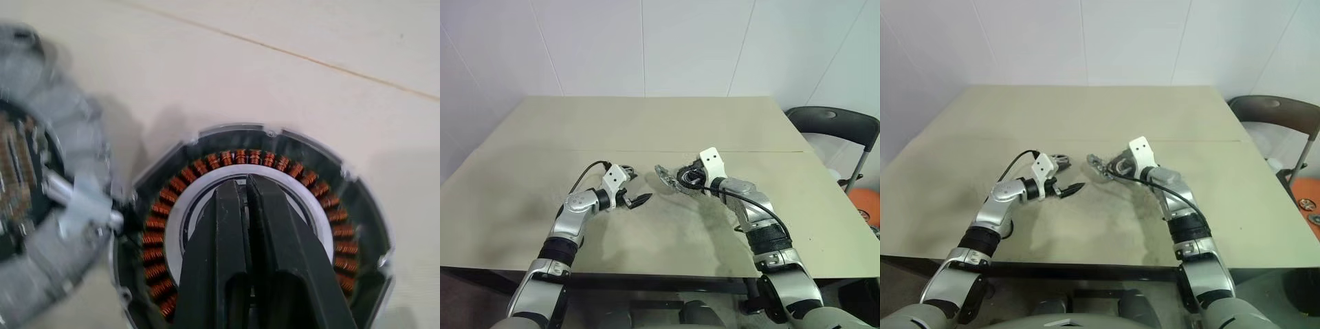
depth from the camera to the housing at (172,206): 12 centimetres
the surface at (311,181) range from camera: 11 centimetres
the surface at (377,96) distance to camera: 15 centimetres
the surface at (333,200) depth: 11 centimetres
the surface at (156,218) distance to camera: 11 centimetres
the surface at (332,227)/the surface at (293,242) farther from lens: The surface at (332,227)
